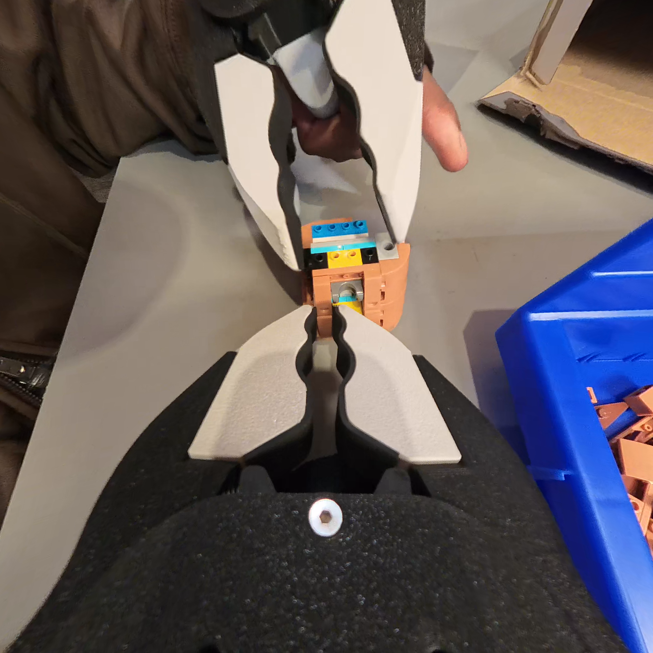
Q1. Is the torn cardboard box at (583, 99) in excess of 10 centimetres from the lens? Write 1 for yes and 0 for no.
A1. 1

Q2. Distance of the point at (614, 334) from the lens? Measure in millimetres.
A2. 126 millimetres.

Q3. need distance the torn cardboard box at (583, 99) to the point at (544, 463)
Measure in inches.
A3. 12.6 inches.

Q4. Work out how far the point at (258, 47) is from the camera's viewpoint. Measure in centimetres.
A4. 12.2 centimetres.

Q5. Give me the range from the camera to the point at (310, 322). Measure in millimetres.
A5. 115 millimetres.

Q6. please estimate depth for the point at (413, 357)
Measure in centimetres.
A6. 9.5 centimetres.

